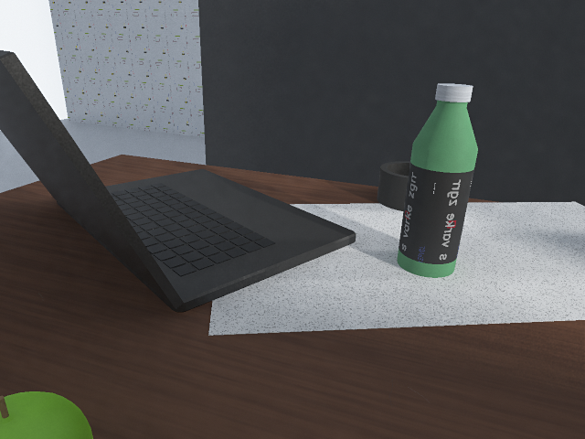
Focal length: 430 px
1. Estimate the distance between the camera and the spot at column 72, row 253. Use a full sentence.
The distance from the camera to the spot at column 72, row 253 is 44.5 cm.
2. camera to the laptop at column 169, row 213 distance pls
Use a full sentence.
Along the camera's viewing axis, the laptop at column 169, row 213 is 52.2 cm out.
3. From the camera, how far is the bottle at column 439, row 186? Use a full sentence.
The bottle at column 439, row 186 has a depth from the camera of 38.7 cm.
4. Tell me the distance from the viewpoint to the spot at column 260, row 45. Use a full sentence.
In this image, the depth of the spot at column 260, row 45 is roughly 101.7 cm.
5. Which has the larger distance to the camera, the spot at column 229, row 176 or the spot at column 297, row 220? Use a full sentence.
Between the spot at column 229, row 176 and the spot at column 297, row 220, the one lying at greater depth is the spot at column 229, row 176.
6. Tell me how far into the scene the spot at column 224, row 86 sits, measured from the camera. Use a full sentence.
The spot at column 224, row 86 is at a depth of 108.2 cm.
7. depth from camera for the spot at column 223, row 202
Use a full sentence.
Along the camera's viewing axis, the spot at column 223, row 202 is 56.6 cm out.
